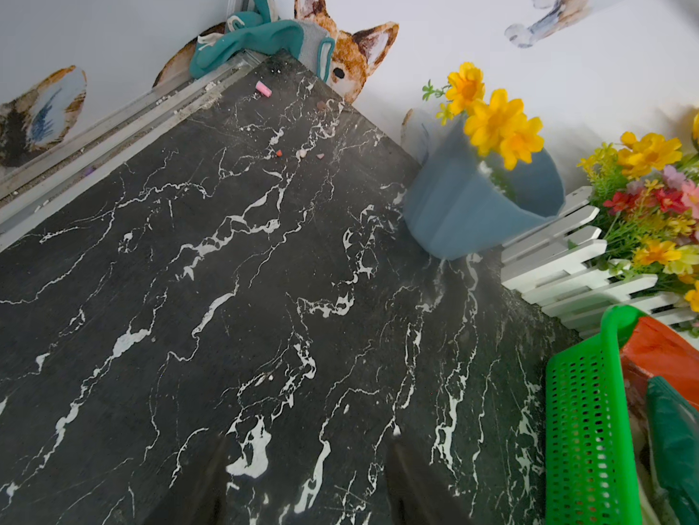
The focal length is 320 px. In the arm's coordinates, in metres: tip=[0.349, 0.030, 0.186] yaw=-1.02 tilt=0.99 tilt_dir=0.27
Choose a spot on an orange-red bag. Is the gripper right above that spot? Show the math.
Orange-red bag: pixel (658, 354)
Going straight down, the gripper lands at: (219, 448)
Error right in the image ≈ 0.431 m
Error up in the image ≈ 0.081 m
Image right, in the arm's axes = (cos(yaw), sin(yaw)) = (cos(-1.02), sin(-1.02)) = (0.523, -0.852)
Image up, in the arm's axes = (-sin(yaw), cos(yaw)) = (0.852, 0.523)
Move = error right × image right + error up × image up = 0.431 × (0.523, -0.852) + 0.081 × (0.852, 0.523) = (0.294, -0.325) m
New position = tip + move = (0.349, 0.030) + (0.294, -0.325) = (0.643, -0.295) m
Length of the move = √(0.294² + (-0.325)²) = 0.438 m
Lined up (within 0.02 m)? 0.438 ≥ 0.02, so no
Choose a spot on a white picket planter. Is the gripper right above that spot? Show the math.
White picket planter: pixel (546, 270)
Going straight down, the gripper lands at: (219, 448)
Error right in the image ≈ 0.357 m
Error up in the image ≈ 0.178 m
Image right, in the arm's axes = (cos(yaw), sin(yaw)) = (cos(-1.02), sin(-1.02)) = (0.523, -0.852)
Image up, in the arm's axes = (-sin(yaw), cos(yaw)) = (0.852, 0.523)
Move = error right × image right + error up × image up = 0.357 × (0.523, -0.852) + 0.178 × (0.852, 0.523) = (0.338, -0.211) m
New position = tip + move = (0.349, 0.030) + (0.338, -0.211) = (0.687, -0.181) m
Length of the move = √(0.338² + (-0.211)²) = 0.398 m
Lined up (within 0.02 m)? 0.398 ≥ 0.02, so no
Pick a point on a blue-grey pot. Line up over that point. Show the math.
Blue-grey pot: pixel (463, 218)
Going straight down, the gripper lands at: (219, 448)
Error right in the image ≈ 0.209 m
Error up in the image ≈ 0.197 m
Image right, in the arm's axes = (cos(yaw), sin(yaw)) = (cos(-1.02), sin(-1.02)) = (0.523, -0.852)
Image up, in the arm's axes = (-sin(yaw), cos(yaw)) = (0.852, 0.523)
Move = error right × image right + error up × image up = 0.209 × (0.523, -0.852) + 0.197 × (0.852, 0.523) = (0.277, -0.075) m
New position = tip + move = (0.349, 0.030) + (0.277, -0.075) = (0.626, -0.045) m
Length of the move = √(0.277² + (-0.075)²) = 0.287 m
Lined up to begin with (within 0.02 m)? 0.287 ≥ 0.02, so no
